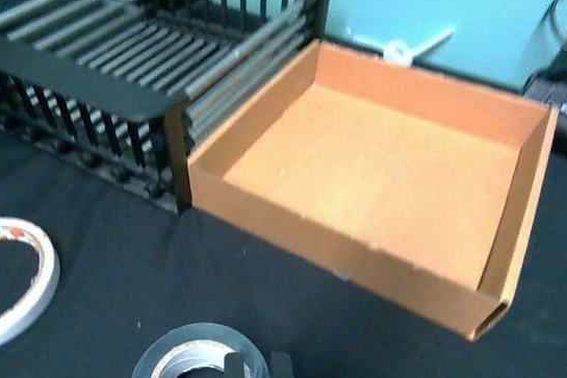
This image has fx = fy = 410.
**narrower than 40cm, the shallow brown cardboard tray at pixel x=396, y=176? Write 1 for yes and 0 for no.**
1

